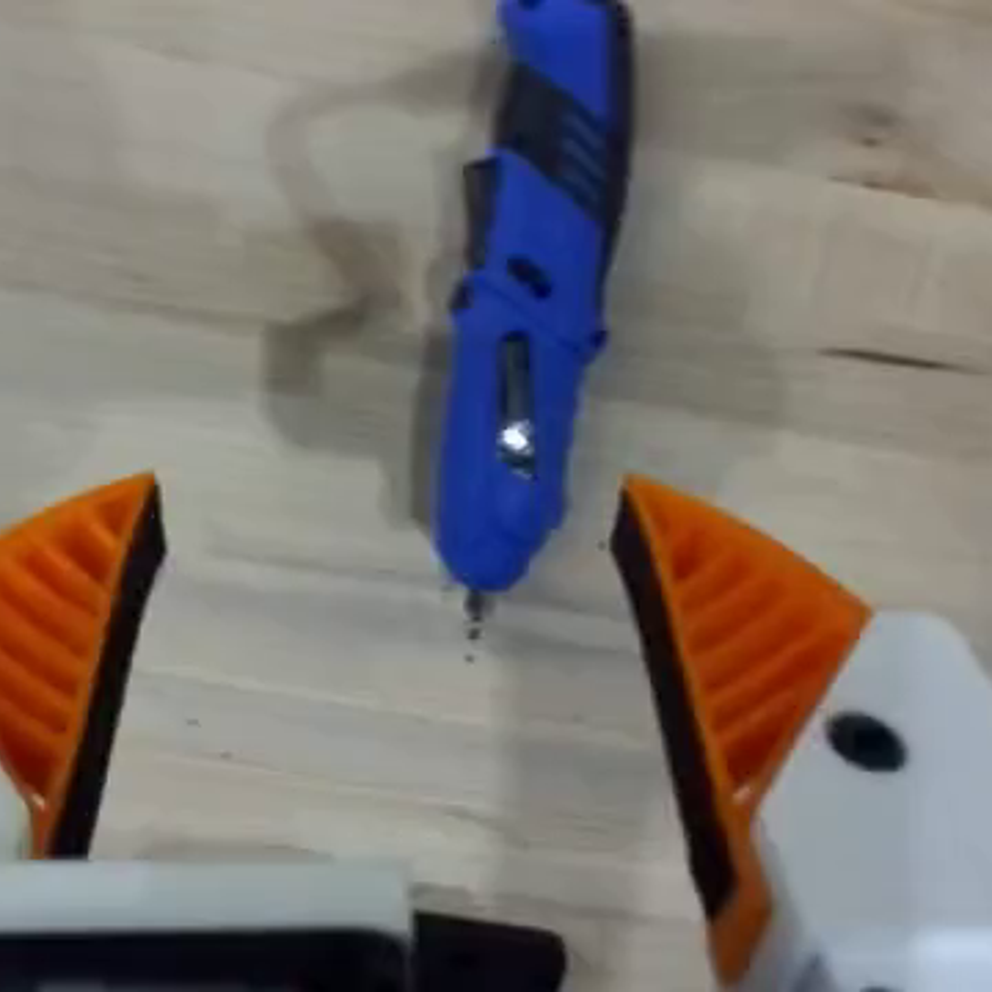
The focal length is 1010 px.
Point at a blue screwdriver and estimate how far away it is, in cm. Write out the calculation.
Pixel: (546, 191)
Opposite edges: (454, 303), (602, 318)
Apparent size = √((602 - 454)² + (318 - 303)²) = 149 px
Actual size ≈ 5.4 cm
Distance from the camera = focal length · actual size / apparent size = 1010 · 5.4 / 149 = 36.6 cm
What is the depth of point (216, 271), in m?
0.402
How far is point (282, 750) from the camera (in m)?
0.451
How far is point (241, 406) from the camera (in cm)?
41.4
